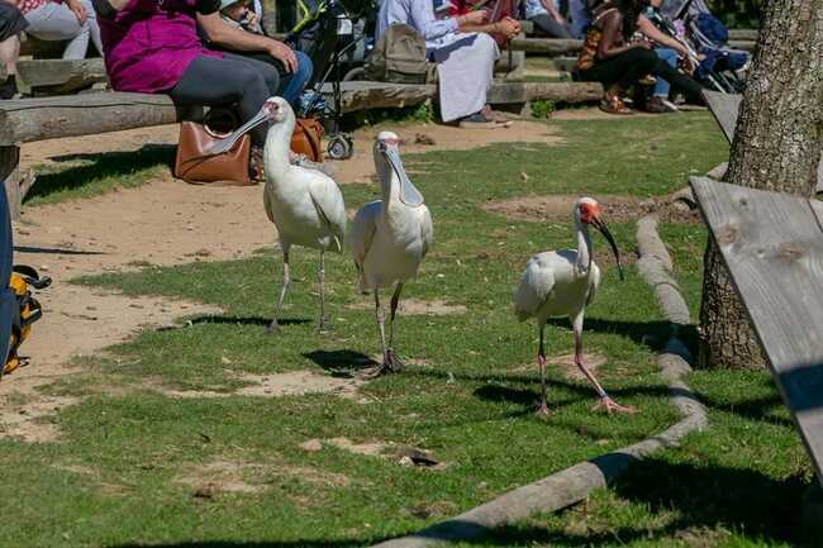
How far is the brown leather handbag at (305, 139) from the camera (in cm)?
1310.2
